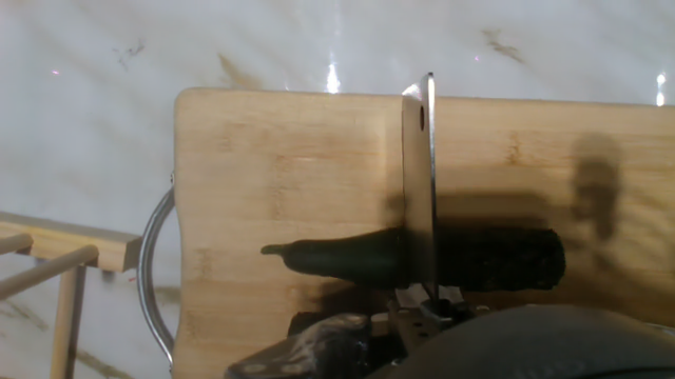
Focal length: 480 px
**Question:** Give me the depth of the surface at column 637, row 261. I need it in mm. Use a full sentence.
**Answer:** Along the camera's viewing axis, the surface at column 637, row 261 is 289 mm out.

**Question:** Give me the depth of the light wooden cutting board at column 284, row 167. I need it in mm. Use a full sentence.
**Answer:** Along the camera's viewing axis, the light wooden cutting board at column 284, row 167 is 289 mm out.

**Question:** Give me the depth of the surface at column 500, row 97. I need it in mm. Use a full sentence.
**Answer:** Along the camera's viewing axis, the surface at column 500, row 97 is 301 mm out.

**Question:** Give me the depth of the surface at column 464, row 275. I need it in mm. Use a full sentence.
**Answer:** Along the camera's viewing axis, the surface at column 464, row 275 is 250 mm out.

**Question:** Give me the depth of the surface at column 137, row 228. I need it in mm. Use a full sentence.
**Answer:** Along the camera's viewing axis, the surface at column 137, row 228 is 314 mm out.

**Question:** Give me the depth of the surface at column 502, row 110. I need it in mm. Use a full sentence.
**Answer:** Along the camera's viewing axis, the surface at column 502, row 110 is 283 mm out.

